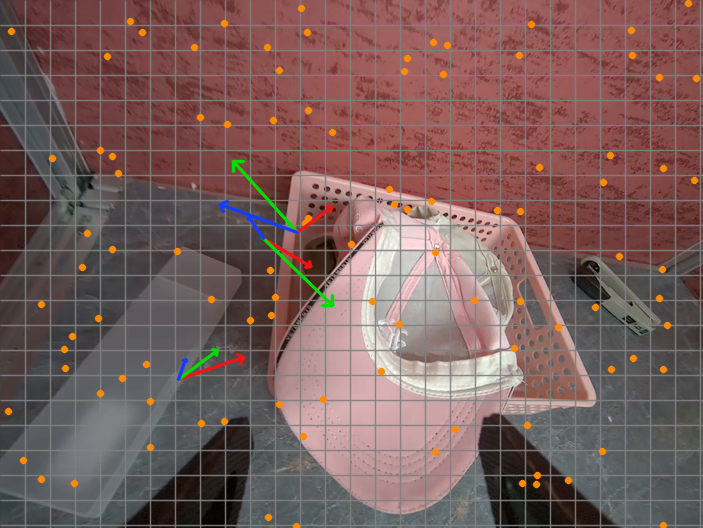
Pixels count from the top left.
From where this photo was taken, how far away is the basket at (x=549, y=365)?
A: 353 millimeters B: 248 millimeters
A

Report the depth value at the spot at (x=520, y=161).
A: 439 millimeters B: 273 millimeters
A

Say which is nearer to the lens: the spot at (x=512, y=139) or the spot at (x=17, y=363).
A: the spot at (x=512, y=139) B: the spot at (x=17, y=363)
B

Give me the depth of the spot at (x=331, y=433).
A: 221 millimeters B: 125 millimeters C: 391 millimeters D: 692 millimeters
A

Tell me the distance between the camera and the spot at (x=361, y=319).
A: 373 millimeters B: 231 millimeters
B

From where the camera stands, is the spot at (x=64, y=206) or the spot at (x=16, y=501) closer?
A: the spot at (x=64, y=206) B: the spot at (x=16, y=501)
B

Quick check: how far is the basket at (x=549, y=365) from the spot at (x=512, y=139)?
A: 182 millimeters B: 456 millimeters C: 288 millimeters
C

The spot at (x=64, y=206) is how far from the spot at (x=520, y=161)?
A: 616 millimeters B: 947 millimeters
A

